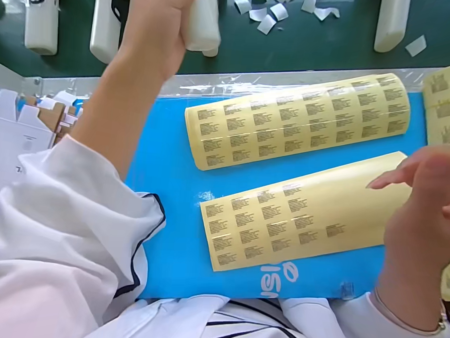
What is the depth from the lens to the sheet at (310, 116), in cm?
30.4
